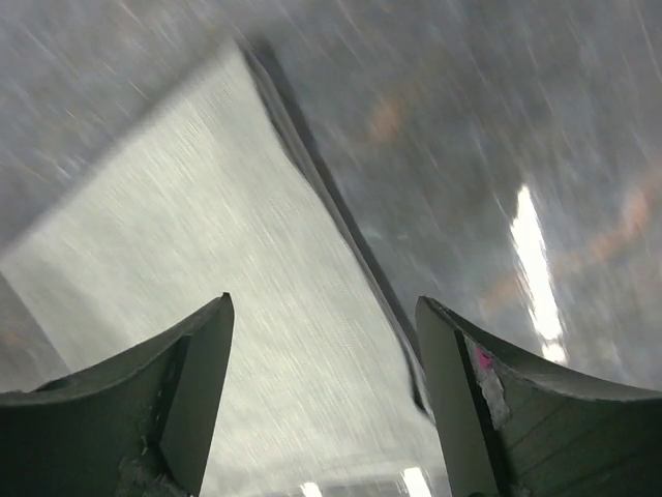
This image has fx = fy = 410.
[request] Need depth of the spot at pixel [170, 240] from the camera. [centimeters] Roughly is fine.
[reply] Roughly 25 cm
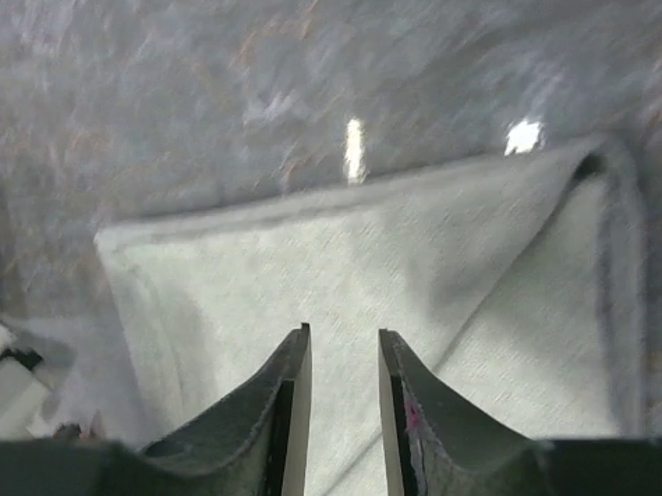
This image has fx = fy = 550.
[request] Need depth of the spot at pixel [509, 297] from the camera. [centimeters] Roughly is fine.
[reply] Roughly 16 cm
